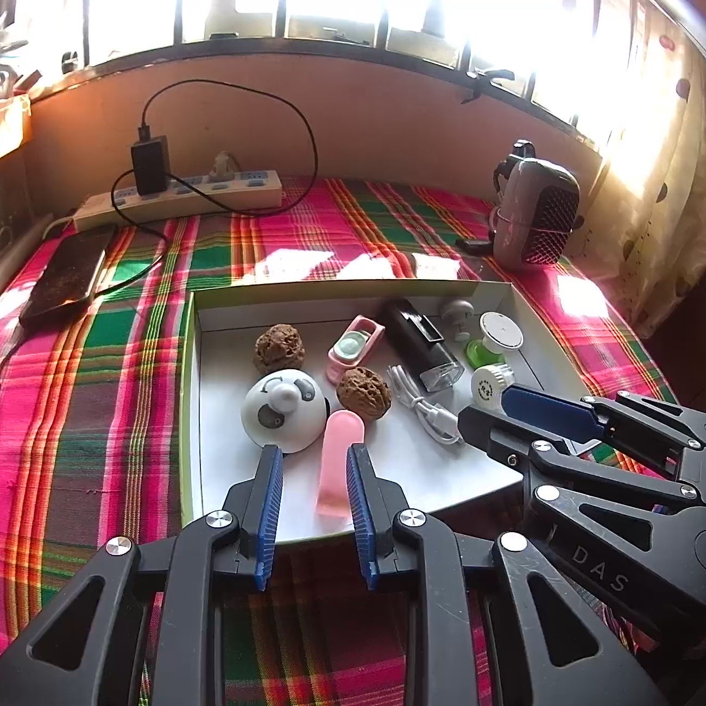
[request] If a function returns true when its first argument is farther from the camera, does `check(the pink clip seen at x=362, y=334, the power strip)` return true?
[reply] No
[request] Is the sign of range_to(the pink clip) minus range_to(the power strip) negative or positive?
[reply] Negative
[request] If the dark phone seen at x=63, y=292 drifted to the right in the image, would it gain clearance from the power strip?
[reply] No
[request] A horizontal line sweeps up the photo from the bottom edge. Which of the dark phone or the round white panda gadget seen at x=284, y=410 does it touch first?
[reply] The round white panda gadget
[request] If something is placed just left of the power strip in the picture, is it on the side of the power strip that faces the pink clip?
[reply] No
[request] Would tapping the dark phone from the left move it closer to the middle of the image?
[reply] Yes
